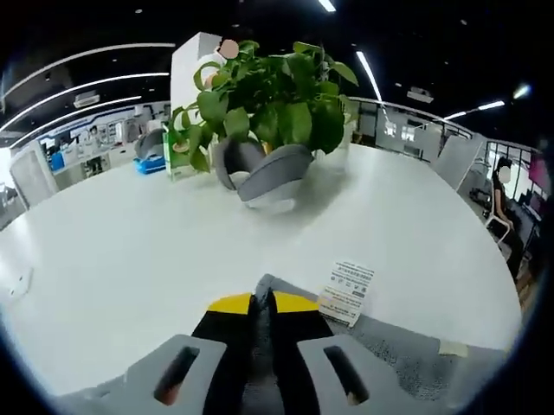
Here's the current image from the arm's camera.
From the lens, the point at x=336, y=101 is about 29.5 centimetres away.
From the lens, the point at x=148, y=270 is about 13.4 centimetres away.
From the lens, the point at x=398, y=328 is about 8.4 centimetres away.
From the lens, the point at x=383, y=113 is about 436.5 centimetres away.
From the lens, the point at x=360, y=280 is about 9.7 centimetres away.
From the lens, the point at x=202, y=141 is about 29.3 centimetres away.
